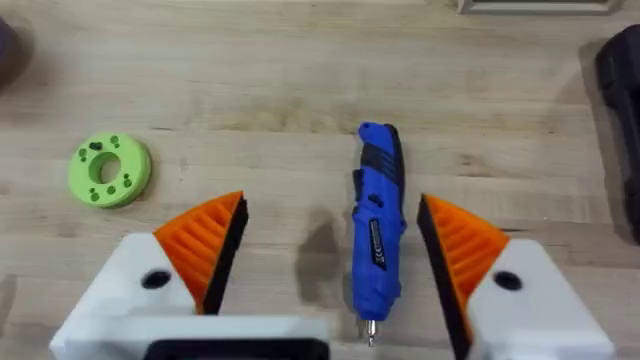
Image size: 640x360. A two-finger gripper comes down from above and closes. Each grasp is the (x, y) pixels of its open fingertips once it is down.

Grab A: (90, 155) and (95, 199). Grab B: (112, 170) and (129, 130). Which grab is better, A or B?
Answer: B

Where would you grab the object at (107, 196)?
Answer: [[131, 209], [140, 135]]

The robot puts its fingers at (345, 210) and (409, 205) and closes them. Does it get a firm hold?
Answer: Yes

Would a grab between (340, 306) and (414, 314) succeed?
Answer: No

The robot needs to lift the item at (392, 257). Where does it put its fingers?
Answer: [[343, 215], [413, 218]]

